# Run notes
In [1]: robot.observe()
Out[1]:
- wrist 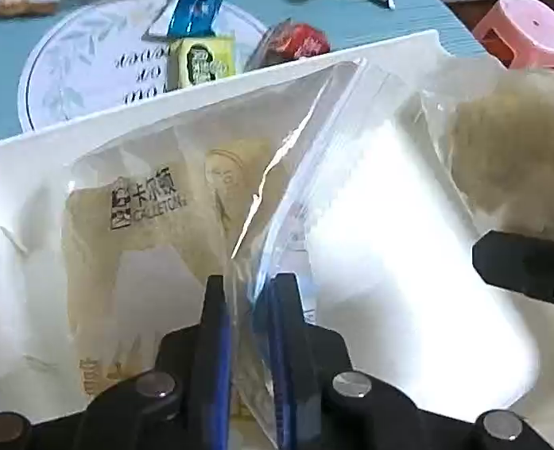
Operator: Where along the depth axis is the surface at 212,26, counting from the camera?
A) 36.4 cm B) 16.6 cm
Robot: A) 36.4 cm
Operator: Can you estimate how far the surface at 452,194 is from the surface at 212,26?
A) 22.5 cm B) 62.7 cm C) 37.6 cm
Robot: A) 22.5 cm
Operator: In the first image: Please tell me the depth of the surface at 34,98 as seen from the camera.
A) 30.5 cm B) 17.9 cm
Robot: A) 30.5 cm
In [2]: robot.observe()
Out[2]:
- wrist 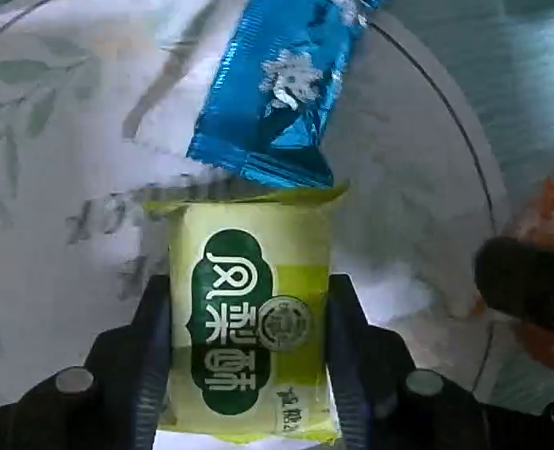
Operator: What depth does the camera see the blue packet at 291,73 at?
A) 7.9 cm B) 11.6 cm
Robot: B) 11.6 cm
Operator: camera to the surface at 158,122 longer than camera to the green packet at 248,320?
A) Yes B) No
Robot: A) Yes
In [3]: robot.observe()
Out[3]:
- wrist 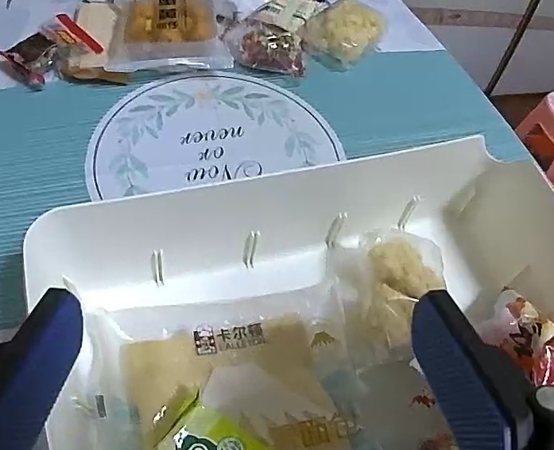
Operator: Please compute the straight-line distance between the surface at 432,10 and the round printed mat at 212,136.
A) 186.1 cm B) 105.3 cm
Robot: B) 105.3 cm
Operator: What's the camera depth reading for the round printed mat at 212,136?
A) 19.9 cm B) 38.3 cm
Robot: B) 38.3 cm
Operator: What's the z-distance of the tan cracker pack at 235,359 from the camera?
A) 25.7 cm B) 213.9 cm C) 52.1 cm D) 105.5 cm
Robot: A) 25.7 cm
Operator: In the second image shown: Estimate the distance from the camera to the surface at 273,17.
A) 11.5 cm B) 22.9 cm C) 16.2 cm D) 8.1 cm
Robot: A) 11.5 cm
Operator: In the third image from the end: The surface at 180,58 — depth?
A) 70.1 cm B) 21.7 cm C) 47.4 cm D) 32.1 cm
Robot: D) 32.1 cm
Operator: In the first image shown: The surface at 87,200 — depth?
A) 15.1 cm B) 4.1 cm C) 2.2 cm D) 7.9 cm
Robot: A) 15.1 cm
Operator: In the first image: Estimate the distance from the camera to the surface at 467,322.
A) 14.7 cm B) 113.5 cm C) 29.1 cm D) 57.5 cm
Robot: C) 29.1 cm
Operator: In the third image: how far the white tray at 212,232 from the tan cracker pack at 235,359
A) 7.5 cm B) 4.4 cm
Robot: A) 7.5 cm
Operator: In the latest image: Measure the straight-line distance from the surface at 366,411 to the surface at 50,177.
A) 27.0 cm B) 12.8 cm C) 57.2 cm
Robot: A) 27.0 cm
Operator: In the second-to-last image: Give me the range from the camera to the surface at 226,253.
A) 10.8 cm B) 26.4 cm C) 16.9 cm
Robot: A) 10.8 cm
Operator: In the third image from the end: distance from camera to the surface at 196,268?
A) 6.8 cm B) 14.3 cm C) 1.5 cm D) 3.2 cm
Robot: B) 14.3 cm
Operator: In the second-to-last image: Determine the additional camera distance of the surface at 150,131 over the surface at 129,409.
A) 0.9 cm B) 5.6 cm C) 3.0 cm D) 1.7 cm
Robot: B) 5.6 cm
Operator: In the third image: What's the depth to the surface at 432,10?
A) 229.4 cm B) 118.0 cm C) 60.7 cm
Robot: B) 118.0 cm
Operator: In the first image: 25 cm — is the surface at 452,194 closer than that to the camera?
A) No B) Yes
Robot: A) No
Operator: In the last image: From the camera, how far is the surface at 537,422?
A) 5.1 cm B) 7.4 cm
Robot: B) 7.4 cm
